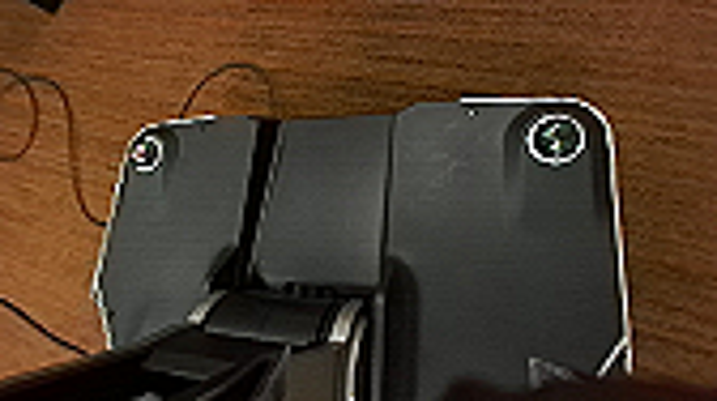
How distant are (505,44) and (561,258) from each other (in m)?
0.465

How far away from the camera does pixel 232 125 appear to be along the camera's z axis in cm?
53.9

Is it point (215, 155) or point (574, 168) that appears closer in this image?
point (574, 168)

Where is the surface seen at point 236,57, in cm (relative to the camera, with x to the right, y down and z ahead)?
(-27.4, -32.5, 87.6)

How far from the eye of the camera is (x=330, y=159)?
1.733 feet

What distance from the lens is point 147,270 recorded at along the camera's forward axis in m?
0.523

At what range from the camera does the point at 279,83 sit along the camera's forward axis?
2.689ft

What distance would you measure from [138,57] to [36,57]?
0.365 m

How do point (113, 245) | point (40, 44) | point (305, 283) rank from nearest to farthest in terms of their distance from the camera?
point (305, 283) → point (113, 245) → point (40, 44)

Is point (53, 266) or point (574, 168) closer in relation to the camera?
point (574, 168)

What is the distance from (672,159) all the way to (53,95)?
141.2 centimetres

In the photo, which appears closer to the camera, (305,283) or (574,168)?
(574,168)

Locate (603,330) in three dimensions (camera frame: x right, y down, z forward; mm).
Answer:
(232, 123, 363)

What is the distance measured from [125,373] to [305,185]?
30.1cm

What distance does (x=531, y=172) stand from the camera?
408 mm

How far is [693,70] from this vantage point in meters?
0.609

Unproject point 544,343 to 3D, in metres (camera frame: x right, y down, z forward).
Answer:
(0.181, 0.139, 0.374)

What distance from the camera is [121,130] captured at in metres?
0.926

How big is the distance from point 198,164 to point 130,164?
0.395 ft

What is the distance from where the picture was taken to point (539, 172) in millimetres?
406

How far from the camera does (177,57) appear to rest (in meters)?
0.926

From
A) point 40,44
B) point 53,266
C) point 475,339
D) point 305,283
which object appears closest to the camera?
point 475,339

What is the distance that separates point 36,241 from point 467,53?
1.089m
